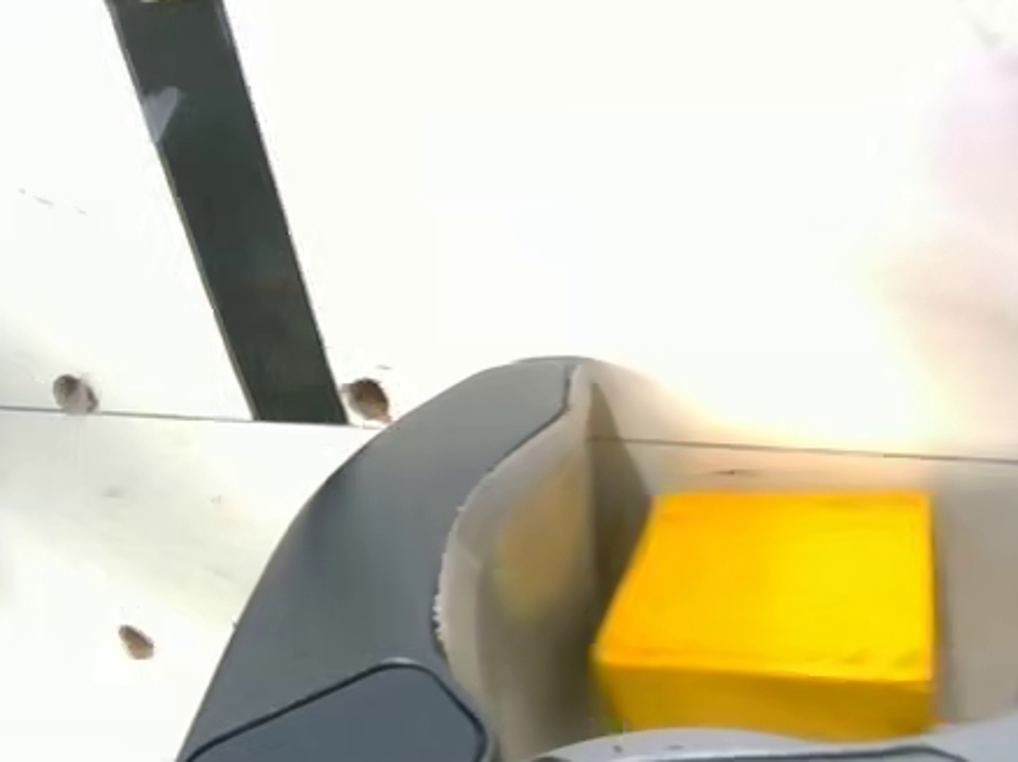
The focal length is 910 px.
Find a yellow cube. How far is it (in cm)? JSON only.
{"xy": [768, 609], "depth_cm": 11.5}
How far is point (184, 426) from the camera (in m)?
0.17
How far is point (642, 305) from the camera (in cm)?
12.9
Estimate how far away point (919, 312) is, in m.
0.12
